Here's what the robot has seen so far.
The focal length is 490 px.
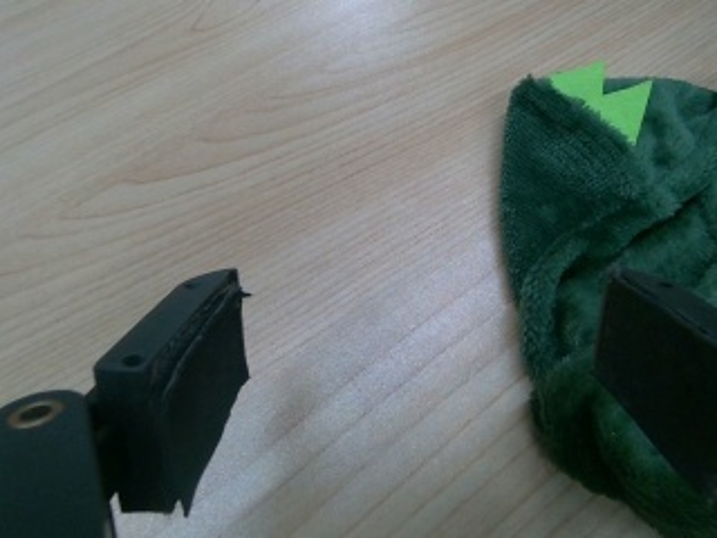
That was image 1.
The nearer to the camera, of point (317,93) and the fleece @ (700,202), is the fleece @ (700,202).
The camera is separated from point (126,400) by 6.7 cm.
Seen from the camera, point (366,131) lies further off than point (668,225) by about 3.0 cm.
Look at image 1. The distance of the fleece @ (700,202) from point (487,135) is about 7.1 cm.
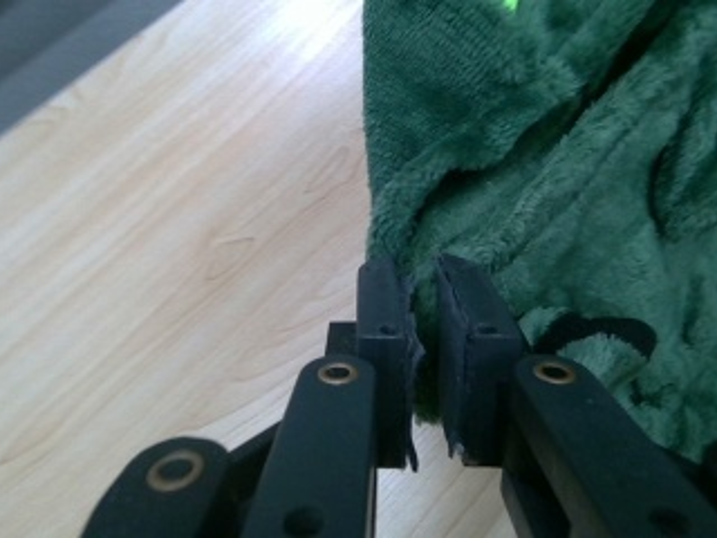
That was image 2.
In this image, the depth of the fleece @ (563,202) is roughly 9.8 cm.
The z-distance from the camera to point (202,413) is 22.3 cm.
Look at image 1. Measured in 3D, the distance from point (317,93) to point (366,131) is 2.6 cm.
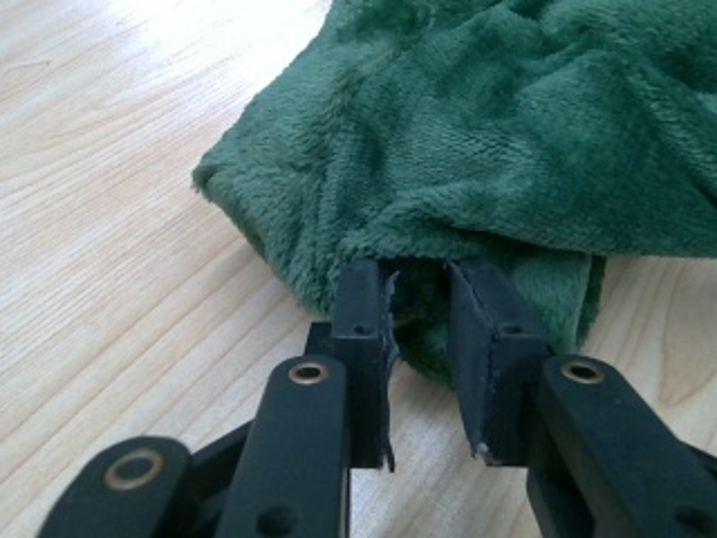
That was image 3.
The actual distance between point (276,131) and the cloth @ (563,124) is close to 6.6 cm.
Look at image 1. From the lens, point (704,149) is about 15.3 cm away.
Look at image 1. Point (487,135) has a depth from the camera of 17.5 cm.
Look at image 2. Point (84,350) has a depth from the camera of 24.3 cm.
